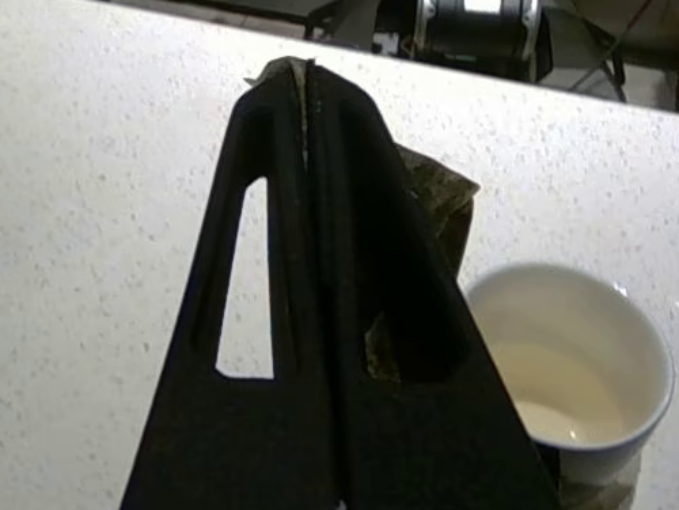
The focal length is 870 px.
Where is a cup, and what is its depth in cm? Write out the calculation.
Position in the image: (575, 340)
Edge pixels: (533, 264), (633, 457)
Apparent size = √((633 − 533)² + (457 − 264)²) = 217 px
Actual size ≈ 8.9 cm
Depth = focal length × actual size / apparent size = 870 × 8.9 / 217 = 35.7 cm
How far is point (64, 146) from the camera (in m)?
0.598
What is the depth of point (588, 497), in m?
0.363
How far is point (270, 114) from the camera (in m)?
0.111
